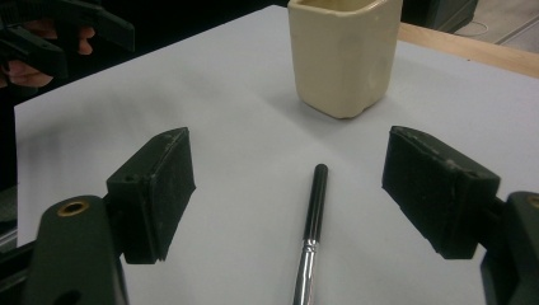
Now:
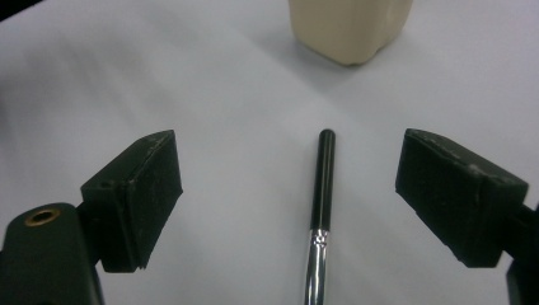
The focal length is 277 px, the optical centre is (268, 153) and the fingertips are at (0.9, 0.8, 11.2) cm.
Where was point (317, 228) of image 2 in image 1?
[308, 238]
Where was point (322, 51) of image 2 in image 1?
[320, 107]
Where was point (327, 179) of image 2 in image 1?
[319, 200]
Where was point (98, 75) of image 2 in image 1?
[137, 120]
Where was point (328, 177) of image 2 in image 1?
[320, 199]
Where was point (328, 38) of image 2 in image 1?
[324, 97]
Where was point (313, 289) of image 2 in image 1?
[301, 289]
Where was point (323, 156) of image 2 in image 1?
[317, 184]
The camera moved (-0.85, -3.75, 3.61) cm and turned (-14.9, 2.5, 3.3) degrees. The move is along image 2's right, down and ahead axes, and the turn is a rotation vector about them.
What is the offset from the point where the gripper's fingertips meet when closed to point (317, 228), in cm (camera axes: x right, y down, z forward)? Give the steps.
In image 1: (308, 238)
Lens distortion: small
Without the rotation = (308, 238) rotated by (14.9, -2.5, -3.3) degrees = (297, 161)
Parallax in y = 161 - 228 = -67 px
Pixels from centre = 161 - 153 = 8 px
Depth = (focal length · move down - pixels from centre · move ahead) / parallax = (277 · (-3.75) - 8 · 3.61) / (-67) = (-1038.75 - 28.88) / (-67) = -1067.63 / (-67) = 15.9 cm
Right of the camera = (x - centre x) · depth / focal length = (317 - 268) · 15.9 / 277 = 2.8 cm
Down from the camera = (y - centre y) · depth / focal length = (228 - 153) · 15.9 / 277 = 4.3 cm
Offset = (right, down, depth) - fingertips = (2.8, 4.3, 15.9) - (0.9, 0.8, 11.2) = (1.9, 3.5, 4.7) cm
Between the fingers? no
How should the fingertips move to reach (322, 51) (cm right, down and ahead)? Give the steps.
In image 1: (320, 107)
Lens distortion: small
Without the rotation = (320, 107) rotated by (14.9, -2.5, -3.3) degrees = (306, 26)
Parallax in y = 26 - 51 = -25 px
Pixels from centre = 26 - 153 = -127 px
Depth = (focal length · move down - pixels from centre · move ahead) / parallax = (277 · (-3.75) - (-127) · 3.61) / (-25) = (-1038.75 - (-458.47)) / (-25) = -580.28 / (-25) = 23.2 cm
Right of the camera = (x - centre x) · depth / focal length = (322 - 268) · 23.2 / 277 = 4.5 cm
Down from the camera = (y - centre y) · depth / focal length = (51 - 153) · 23.2 / 277 = -8.5 cm
Offset = (right, down, depth) - fingertips = (4.5, -8.5, 23.2) - (0.9, 0.8, 11.2) = (3.6, -9.3, 12.0) cm
Between the fingers? no
